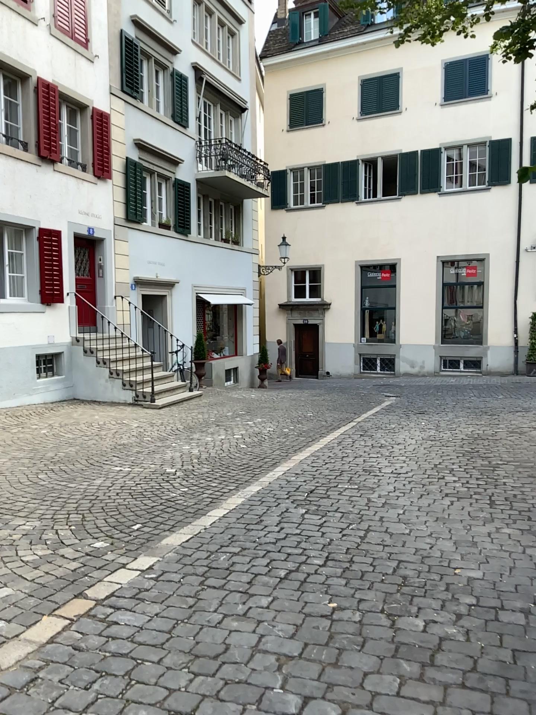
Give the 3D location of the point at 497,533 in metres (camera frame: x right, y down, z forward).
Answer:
(1.50, 1.17, 3.90)

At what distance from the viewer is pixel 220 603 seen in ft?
9.64

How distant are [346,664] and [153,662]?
0.78m

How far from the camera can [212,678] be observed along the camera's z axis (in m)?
2.29

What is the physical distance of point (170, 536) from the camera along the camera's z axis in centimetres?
394

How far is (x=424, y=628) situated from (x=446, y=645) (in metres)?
0.16

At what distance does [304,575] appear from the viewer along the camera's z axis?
10.7ft

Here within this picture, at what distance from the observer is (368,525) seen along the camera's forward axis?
13.5 ft

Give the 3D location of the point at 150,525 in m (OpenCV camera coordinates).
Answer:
(-0.82, 1.18, 4.14)

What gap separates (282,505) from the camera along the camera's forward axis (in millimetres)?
4586

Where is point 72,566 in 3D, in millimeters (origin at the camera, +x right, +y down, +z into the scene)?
(-1122, 1207, 3391)

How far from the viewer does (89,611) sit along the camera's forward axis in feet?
9.42

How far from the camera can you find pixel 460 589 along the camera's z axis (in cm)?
308

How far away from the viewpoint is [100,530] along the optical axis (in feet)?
13.1
